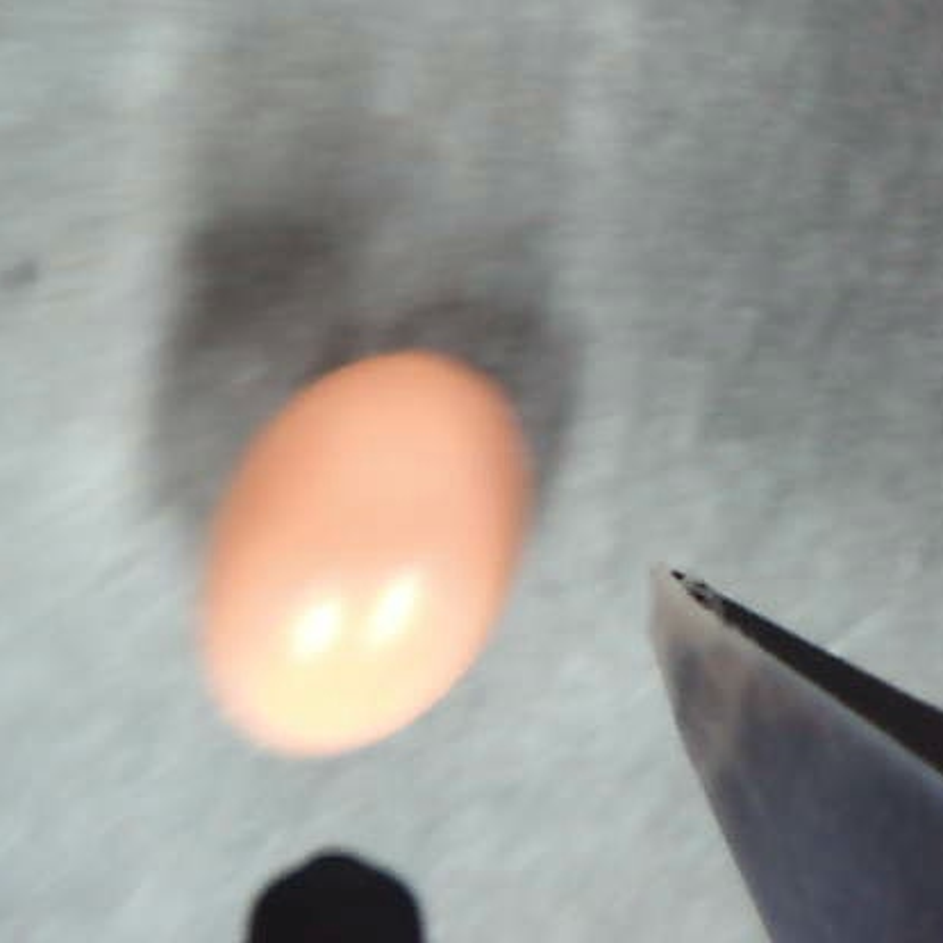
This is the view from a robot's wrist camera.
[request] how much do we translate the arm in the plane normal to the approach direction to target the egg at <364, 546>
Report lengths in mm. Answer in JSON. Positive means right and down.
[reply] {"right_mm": 5, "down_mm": -4}
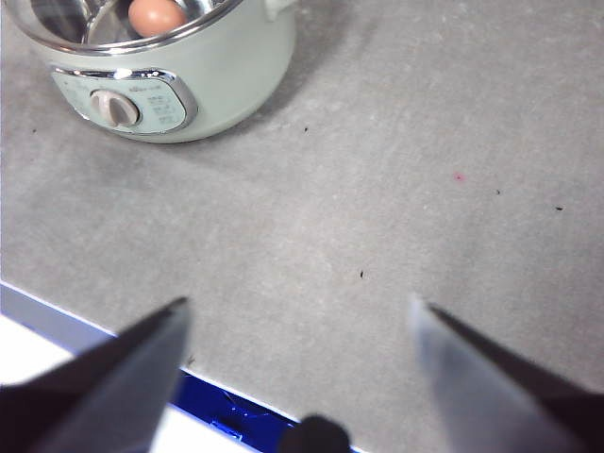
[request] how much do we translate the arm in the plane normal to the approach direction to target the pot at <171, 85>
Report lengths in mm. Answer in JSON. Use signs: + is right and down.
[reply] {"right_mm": -112, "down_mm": -53}
